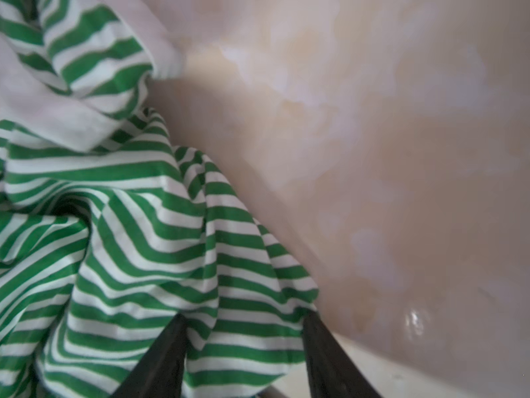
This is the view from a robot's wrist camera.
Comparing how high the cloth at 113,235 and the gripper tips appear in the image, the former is higher.
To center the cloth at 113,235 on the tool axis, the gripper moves 0.051 m left and 0.034 m up.
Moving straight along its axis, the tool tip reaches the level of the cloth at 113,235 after 0.013 m.
